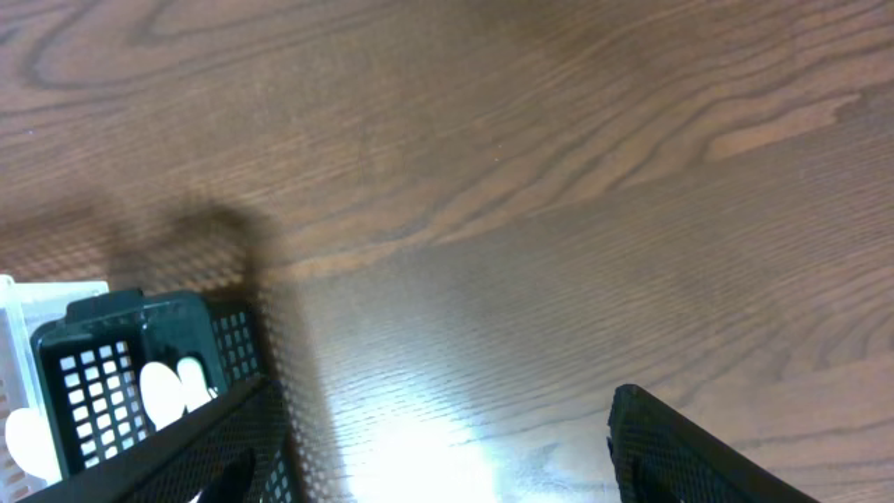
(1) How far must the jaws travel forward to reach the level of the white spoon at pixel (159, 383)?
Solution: Approximately 21.4 cm
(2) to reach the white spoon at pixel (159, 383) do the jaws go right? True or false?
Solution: False
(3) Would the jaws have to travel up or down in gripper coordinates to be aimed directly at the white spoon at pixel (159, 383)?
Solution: Down
